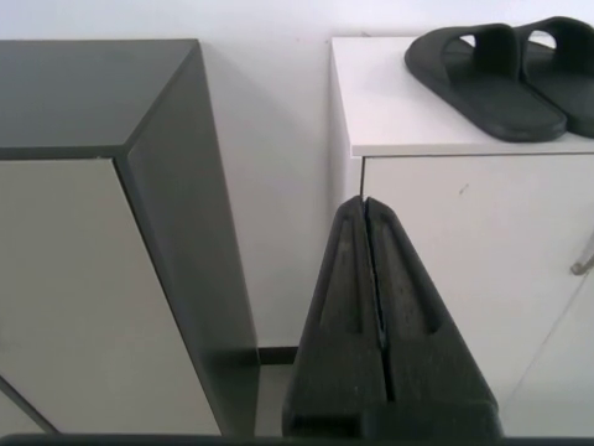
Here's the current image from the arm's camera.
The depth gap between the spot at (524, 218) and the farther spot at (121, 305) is 7.2 centimetres.
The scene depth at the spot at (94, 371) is 57.6 centimetres.
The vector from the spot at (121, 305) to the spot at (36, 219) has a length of 13.5 centimetres.
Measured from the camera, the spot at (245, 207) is 77.9 centimetres away.
